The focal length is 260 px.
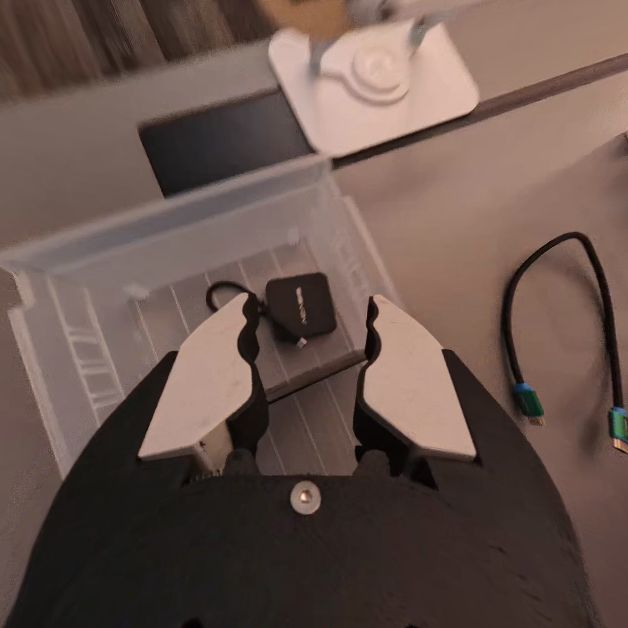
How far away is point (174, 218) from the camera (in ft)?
0.585

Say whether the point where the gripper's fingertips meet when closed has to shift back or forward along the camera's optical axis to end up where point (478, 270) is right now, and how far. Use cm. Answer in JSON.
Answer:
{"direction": "forward", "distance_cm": 15.3}

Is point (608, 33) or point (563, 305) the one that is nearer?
point (563, 305)

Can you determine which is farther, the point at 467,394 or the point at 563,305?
the point at 563,305

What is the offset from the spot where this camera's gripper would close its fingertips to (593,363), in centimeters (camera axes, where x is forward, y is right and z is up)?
(15.2, 31.4, -6.5)

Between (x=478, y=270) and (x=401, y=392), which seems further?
(x=478, y=270)

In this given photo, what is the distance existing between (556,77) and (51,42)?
1.721m

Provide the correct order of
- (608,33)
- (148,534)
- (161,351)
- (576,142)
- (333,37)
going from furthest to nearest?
(608,33) > (576,142) > (161,351) > (333,37) > (148,534)

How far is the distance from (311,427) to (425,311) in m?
0.168

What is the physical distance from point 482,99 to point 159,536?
482mm

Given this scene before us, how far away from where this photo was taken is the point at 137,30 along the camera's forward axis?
109.4 cm

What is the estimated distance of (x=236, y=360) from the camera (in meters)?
0.086

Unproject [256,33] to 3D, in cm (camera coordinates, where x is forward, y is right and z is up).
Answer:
(114.6, -24.8, 122.2)

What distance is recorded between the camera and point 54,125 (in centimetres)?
26.8

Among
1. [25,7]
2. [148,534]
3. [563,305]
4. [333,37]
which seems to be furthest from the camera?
[25,7]

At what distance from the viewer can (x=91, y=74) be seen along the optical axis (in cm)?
104.7

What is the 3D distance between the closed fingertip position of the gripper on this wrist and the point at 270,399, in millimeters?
128

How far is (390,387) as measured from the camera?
7.7cm

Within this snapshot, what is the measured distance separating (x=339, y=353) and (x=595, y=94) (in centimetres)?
48.7

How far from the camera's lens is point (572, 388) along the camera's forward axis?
289 mm

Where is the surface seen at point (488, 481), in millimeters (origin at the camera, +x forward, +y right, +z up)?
(56, 37, -36)

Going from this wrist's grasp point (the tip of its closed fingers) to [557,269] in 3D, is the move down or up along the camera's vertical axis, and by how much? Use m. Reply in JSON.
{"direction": "up", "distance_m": 0.043}

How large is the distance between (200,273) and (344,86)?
0.274 metres

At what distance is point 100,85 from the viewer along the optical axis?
0.918 feet

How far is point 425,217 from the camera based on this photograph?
0.980 ft

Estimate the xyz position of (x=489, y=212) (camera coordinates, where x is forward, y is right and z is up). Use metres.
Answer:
(0.308, 0.205, 0.118)

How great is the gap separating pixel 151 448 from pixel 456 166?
385 mm
